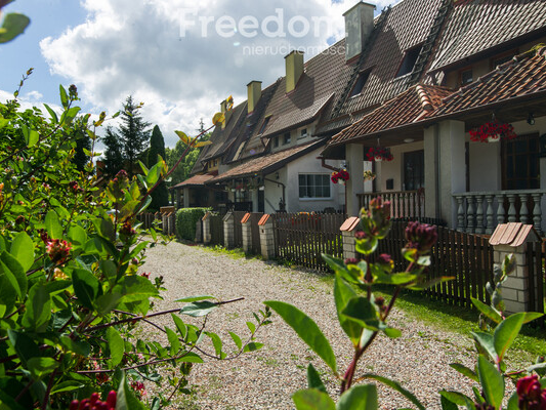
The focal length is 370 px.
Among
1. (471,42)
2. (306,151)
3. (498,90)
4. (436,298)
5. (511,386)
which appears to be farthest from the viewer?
(306,151)

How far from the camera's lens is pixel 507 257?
90 cm

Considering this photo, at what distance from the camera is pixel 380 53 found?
16302mm

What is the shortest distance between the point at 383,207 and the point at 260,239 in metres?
11.1

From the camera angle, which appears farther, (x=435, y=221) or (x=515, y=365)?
(x=435, y=221)

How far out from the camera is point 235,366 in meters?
4.17

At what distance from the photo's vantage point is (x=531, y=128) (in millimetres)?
9930

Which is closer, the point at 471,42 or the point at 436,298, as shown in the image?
the point at 436,298

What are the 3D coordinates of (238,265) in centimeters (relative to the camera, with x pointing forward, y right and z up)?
(1049, -99, -173)

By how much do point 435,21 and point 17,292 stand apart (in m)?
16.4

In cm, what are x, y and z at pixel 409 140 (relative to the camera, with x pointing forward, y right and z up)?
(1121, 406, 191)

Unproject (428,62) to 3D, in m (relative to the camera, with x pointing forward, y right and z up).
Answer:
(13.14, 5.44, 5.00)

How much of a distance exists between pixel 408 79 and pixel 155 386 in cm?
1332

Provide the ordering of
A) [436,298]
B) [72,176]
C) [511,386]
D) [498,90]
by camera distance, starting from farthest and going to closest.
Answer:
[498,90] > [436,298] > [511,386] > [72,176]

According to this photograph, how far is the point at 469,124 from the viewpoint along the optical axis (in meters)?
9.88

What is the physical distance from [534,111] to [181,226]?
14522mm

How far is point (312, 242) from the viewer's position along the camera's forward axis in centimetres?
971

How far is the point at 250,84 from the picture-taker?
2826 centimetres

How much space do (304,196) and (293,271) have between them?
8.36 metres

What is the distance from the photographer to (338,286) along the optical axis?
0.57 meters

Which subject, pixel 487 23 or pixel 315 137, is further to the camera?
pixel 315 137

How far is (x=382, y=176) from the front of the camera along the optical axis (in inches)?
553

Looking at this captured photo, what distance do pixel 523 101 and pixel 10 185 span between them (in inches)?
336
